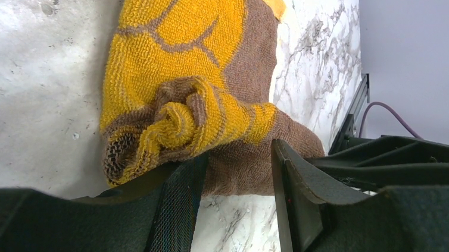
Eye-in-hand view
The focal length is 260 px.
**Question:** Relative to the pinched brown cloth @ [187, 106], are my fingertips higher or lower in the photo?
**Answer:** lower

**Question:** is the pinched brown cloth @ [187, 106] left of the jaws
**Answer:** yes

